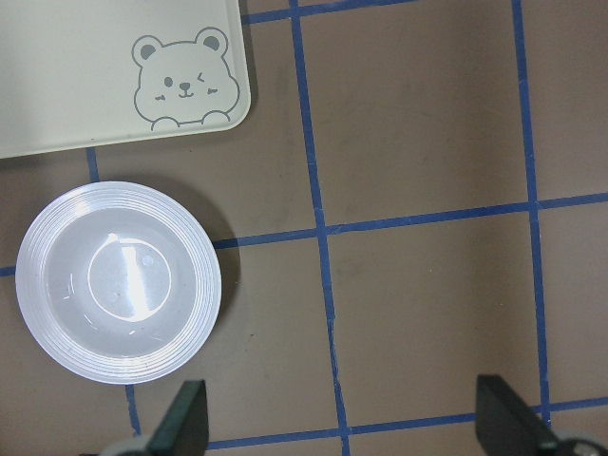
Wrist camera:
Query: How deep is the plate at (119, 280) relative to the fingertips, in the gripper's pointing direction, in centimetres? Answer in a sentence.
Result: Along where the gripper points, the separation between its tips and the plate at (119, 280) is 33.5 centimetres.
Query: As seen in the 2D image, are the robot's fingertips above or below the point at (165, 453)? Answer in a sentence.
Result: In the 2D image, the robot's fingertips are above the point at (165, 453).
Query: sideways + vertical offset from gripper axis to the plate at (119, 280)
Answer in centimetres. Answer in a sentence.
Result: To line the gripper up with the plate at (119, 280) in its own frame, it should move 22.4 centimetres to the left and 3.9 centimetres down.
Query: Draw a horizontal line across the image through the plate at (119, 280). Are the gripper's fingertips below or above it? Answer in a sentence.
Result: The gripper's fingertips appear below the plate at (119, 280) in the image.
